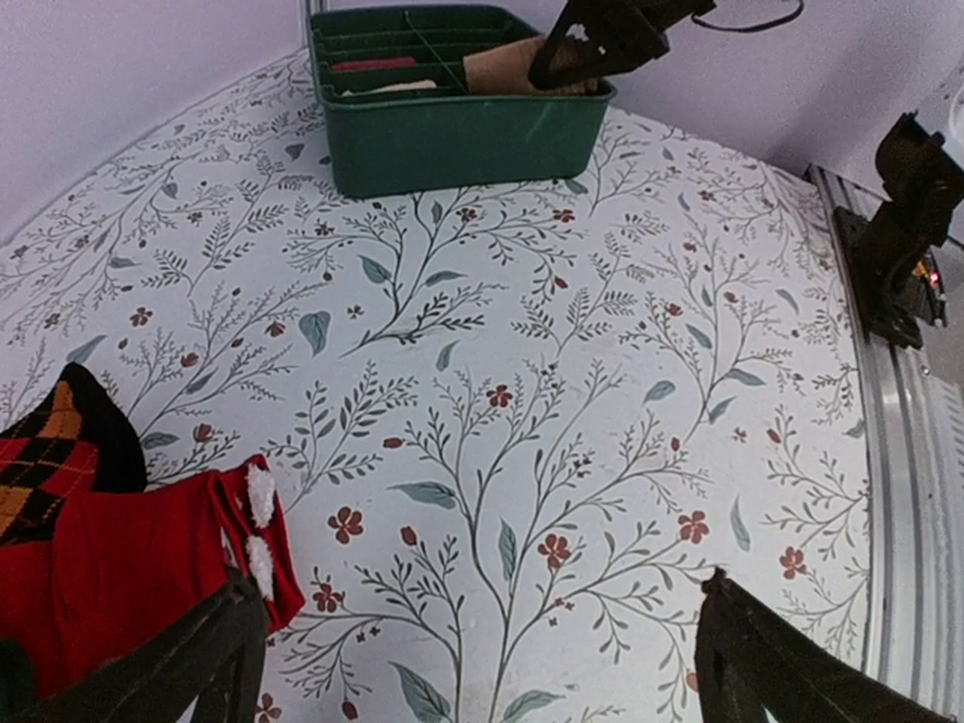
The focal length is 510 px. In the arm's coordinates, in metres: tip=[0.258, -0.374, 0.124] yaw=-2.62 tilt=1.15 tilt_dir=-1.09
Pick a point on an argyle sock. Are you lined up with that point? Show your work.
Argyle sock: at (54, 452)
Going straight down, the gripper lands at: (452, 666)
Gap right in the image ≈ -0.219 m
Gap up in the image ≈ 0.073 m
Image right, in the arm's axes = (cos(yaw), sin(yaw)) = (cos(-2.62), sin(-2.62)) = (-0.867, -0.498)
Image up, in the arm's axes = (-sin(yaw), cos(yaw)) = (0.498, -0.867)
Move = gap right × image right + gap up × image up = -0.219 × (-0.867, -0.498) + 0.073 × (0.498, -0.867) = (0.226, 0.046) m
Goal = tip + move = (0.258, -0.374) + (0.226, 0.046) = (0.484, -0.328) m
Distance to move = √(0.226² + 0.046²) = 0.231 m
Lined up (within 0.02 m)? 0.231 ≥ 0.02, so no
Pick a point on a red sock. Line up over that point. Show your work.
Red sock: at (121, 580)
Going straight down, the gripper lands at: (452, 666)
Gap right in the image ≈ -0.141 m
Gap up in the image ≈ 0.013 m
Image right, in the arm's axes = (cos(yaw), sin(yaw)) = (cos(-2.62), sin(-2.62)) = (-0.867, -0.498)
Image up, in the arm's axes = (-sin(yaw), cos(yaw)) = (0.498, -0.867)
Move = gap right × image right + gap up × image up = -0.141 × (-0.867, -0.498) + 0.013 × (0.498, -0.867) = (0.129, 0.059) m
Goal = tip + move = (0.258, -0.374) + (0.129, 0.059) = (0.387, -0.315) m
Distance to move = √(0.129² + 0.059²) = 0.142 m
Lined up to begin with (within 0.02 m)? 0.142 ≥ 0.02, so no
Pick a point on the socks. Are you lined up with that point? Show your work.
Socks: at (505, 62)
Going straight down, the gripper lands at: (452, 666)
Gap right in the image ≈ 0.022 m
Gap up in the image ≈ 0.365 m
Image right, in the arm's axes = (cos(yaw), sin(yaw)) = (cos(-2.62), sin(-2.62)) = (-0.867, -0.498)
Image up, in the arm's axes = (-sin(yaw), cos(yaw)) = (0.498, -0.867)
Move = gap right × image right + gap up × image up = 0.022 × (-0.867, -0.498) + 0.365 × (0.498, -0.867) = (0.163, -0.327) m
Goal = tip + move = (0.258, -0.374) + (0.163, -0.327) = (0.421, -0.701) m
Distance to move = √(0.163² + (-0.327)²) = 0.365 m
Lined up (within 0.02 m)? 0.365 ≥ 0.02, so no
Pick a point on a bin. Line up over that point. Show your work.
Bin: at (452, 142)
Going straight down, the gripper lands at: (452, 666)
Gap right in the image ≈ -0.013 m
Gap up in the image ≈ 0.327 m
Image right, in the arm's axes = (cos(yaw), sin(yaw)) = (cos(-2.62), sin(-2.62)) = (-0.867, -0.498)
Image up, in the arm's axes = (-sin(yaw), cos(yaw)) = (0.498, -0.867)
Move = gap right × image right + gap up × image up = -0.013 × (-0.867, -0.498) + 0.327 × (0.498, -0.867) = (0.174, -0.277) m
Goal = tip + move = (0.258, -0.374) + (0.174, -0.277) = (0.432, -0.651) m
Distance to move = √(0.174² + (-0.277)²) = 0.327 m
Lined up to begin with (within 0.02 m)? 0.327 ≥ 0.02, so no
